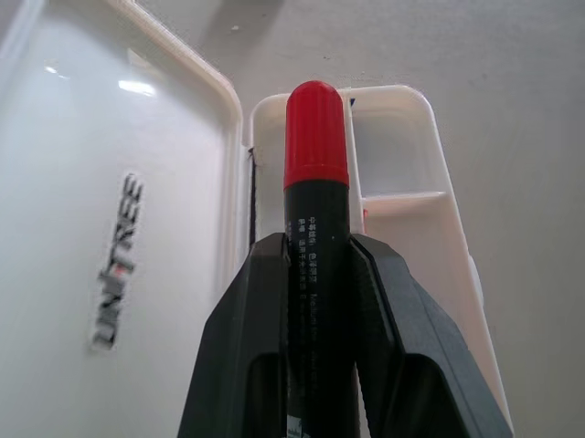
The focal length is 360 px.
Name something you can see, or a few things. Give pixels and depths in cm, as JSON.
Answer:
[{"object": "red marker", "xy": [315, 137], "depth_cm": 9.7}]

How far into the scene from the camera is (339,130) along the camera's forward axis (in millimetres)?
101

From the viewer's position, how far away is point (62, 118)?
4.53 inches

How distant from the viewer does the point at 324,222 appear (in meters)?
0.09

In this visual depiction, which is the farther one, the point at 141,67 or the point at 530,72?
the point at 530,72

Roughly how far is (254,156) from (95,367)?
0.12 metres

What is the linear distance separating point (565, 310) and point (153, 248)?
164 millimetres

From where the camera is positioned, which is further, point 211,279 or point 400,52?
point 400,52

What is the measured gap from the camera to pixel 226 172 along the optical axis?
16.9 cm

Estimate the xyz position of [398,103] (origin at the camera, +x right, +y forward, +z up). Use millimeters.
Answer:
(56, 192, 63)

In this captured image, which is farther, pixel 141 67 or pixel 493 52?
pixel 493 52

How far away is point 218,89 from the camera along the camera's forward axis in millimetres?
168

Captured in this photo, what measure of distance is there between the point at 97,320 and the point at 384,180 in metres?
0.14

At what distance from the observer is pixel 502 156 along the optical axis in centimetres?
17.9

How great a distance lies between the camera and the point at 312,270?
3.32 inches

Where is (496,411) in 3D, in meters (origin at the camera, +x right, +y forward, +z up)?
(0.030, 0.053, -0.029)

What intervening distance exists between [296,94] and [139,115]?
70 millimetres

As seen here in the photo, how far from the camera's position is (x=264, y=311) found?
64mm
